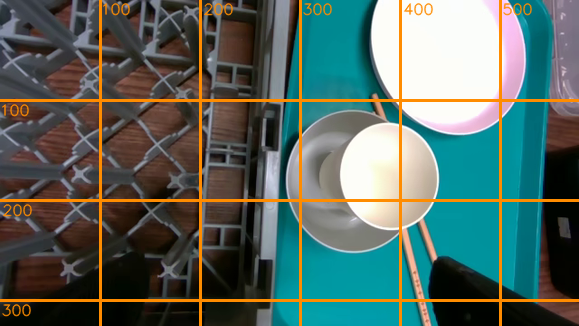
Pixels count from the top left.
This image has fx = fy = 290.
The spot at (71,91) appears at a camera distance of 25.1 cm.
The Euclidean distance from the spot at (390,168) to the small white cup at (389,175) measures 0.5 cm.
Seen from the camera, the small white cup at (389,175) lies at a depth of 22.0 cm.
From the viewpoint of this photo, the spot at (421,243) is 30.7 cm away.
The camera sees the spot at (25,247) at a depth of 19.6 cm.
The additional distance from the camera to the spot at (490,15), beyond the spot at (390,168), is 11.0 cm.
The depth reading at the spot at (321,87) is 29.7 cm.
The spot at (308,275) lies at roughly 28.3 cm from the camera.
